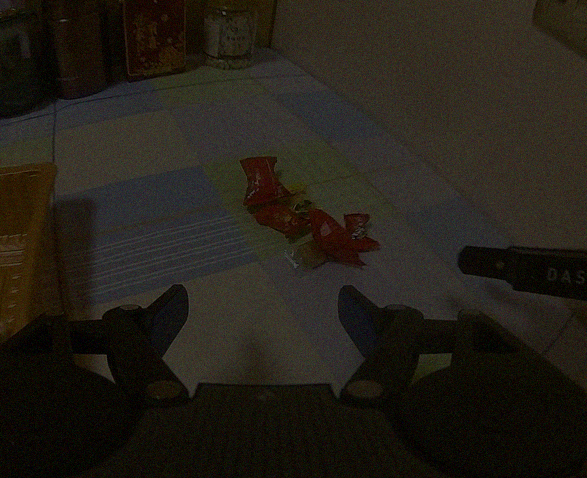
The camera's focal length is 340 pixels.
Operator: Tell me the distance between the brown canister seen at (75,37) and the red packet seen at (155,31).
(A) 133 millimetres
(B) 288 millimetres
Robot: A
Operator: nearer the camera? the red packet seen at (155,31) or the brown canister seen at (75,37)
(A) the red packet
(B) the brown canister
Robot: B
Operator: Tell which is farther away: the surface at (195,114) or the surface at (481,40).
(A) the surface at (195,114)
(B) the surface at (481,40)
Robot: A
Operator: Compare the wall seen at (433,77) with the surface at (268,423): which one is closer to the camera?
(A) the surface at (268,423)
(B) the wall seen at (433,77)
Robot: A
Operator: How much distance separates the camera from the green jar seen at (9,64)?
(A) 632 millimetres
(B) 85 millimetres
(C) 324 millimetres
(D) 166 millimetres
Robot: C
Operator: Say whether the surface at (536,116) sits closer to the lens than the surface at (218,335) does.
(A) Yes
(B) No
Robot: B
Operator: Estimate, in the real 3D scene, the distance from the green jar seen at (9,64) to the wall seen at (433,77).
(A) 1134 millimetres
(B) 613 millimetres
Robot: B
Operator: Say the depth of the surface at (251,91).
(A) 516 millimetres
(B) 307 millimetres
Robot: A
